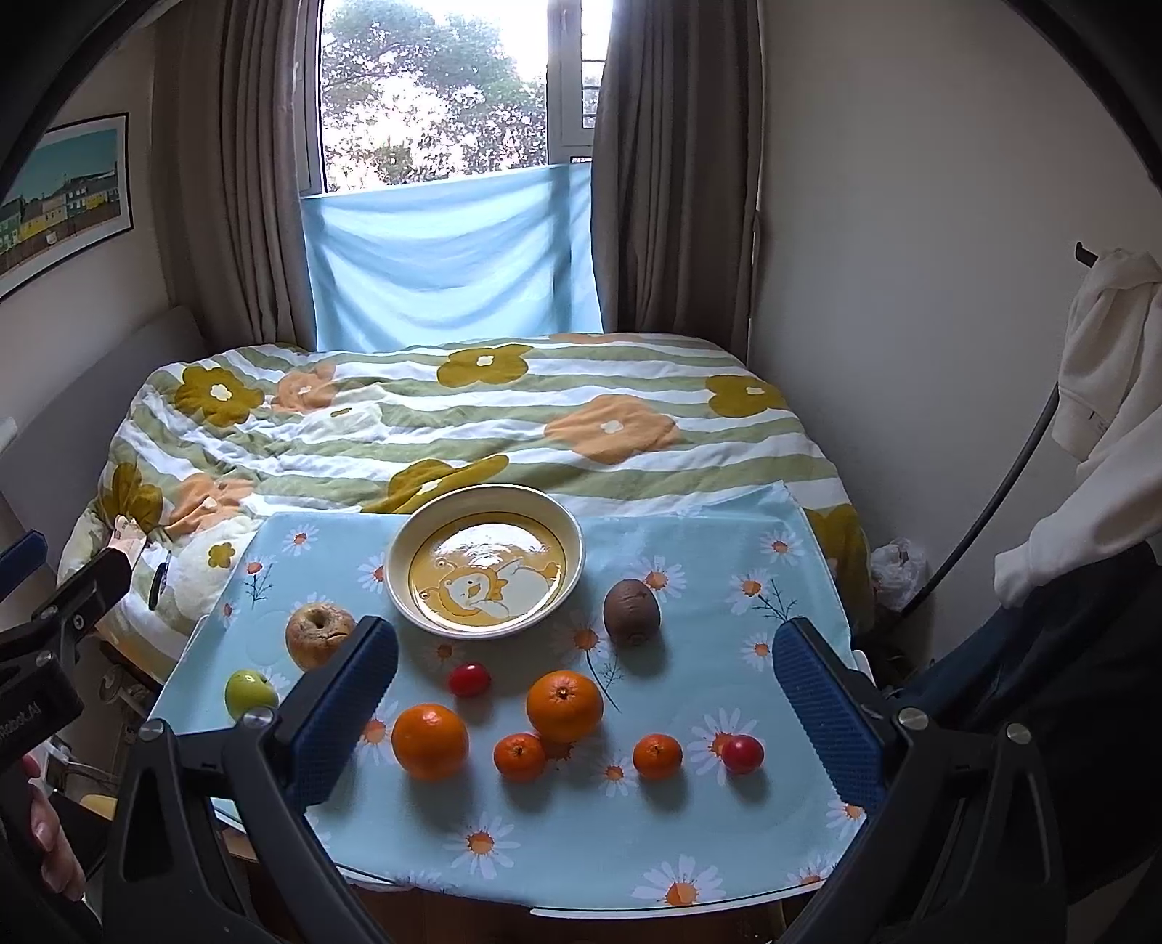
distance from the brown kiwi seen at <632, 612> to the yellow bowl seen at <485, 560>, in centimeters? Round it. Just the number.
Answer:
17
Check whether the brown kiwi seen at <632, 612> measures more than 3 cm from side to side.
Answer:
yes
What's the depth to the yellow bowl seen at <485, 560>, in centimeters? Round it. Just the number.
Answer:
45
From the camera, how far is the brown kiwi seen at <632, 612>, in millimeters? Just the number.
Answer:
370
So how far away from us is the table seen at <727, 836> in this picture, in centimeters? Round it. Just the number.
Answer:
24
